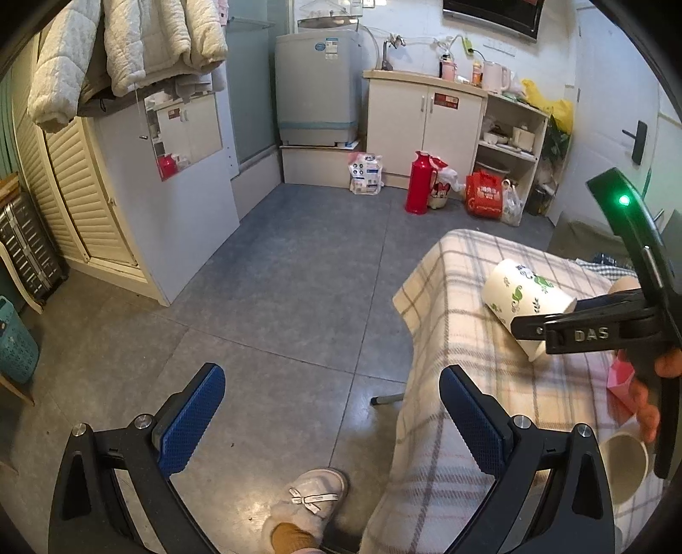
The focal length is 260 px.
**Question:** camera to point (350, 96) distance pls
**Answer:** I'd say 1.247 metres.

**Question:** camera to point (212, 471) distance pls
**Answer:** I'd say 0.520 metres.

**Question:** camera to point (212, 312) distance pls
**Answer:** I'd say 0.912 metres.

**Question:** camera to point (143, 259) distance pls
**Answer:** I'd say 0.757 metres.

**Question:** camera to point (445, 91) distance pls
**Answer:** I'd say 1.106 metres.

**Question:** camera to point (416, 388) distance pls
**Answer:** I'd say 0.224 metres.

